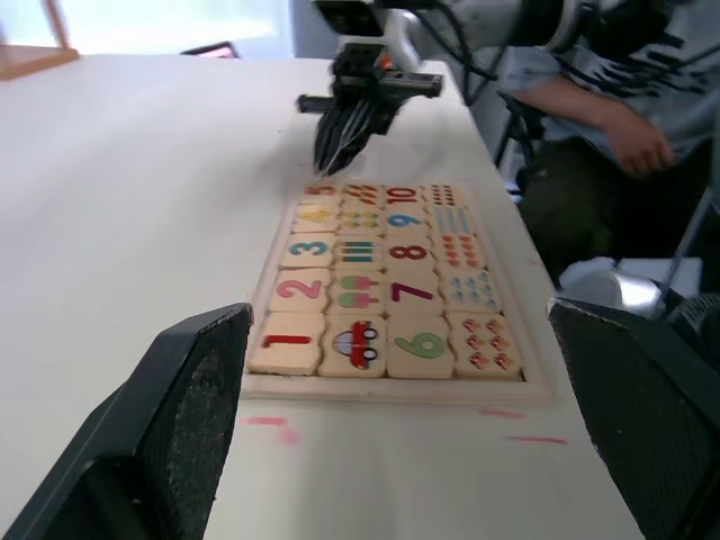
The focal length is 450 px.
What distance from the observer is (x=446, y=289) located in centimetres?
22.8

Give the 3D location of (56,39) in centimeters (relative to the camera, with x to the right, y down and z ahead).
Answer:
(-48.6, -36.7, 70.3)

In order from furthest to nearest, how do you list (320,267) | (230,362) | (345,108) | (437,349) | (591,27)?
(591,27) > (345,108) > (320,267) > (437,349) > (230,362)

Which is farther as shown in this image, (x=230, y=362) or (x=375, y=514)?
(x=375, y=514)

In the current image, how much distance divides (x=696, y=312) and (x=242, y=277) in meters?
0.308

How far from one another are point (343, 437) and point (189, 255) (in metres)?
0.150

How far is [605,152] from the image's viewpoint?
872 millimetres

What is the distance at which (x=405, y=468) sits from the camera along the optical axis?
0.153 meters

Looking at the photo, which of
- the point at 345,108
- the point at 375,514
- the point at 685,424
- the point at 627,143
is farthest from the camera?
the point at 627,143

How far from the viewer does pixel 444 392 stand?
177 mm

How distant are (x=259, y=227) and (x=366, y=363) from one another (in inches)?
5.40

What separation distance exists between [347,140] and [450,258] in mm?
129

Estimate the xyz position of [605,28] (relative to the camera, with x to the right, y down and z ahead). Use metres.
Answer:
(0.213, -0.208, 0.380)

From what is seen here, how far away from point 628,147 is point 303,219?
0.780m

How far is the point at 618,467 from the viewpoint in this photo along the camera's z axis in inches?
2.99

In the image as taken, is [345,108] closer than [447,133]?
Yes

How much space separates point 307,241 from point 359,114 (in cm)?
12.2

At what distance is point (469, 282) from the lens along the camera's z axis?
233mm

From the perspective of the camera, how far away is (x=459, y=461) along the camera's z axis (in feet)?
0.511

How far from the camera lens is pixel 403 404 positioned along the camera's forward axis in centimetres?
17.4

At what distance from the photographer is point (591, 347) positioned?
0.086 meters

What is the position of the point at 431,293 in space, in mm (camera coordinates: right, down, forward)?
(36, 12, 225)

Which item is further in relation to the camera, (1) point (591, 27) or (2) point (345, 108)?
(1) point (591, 27)
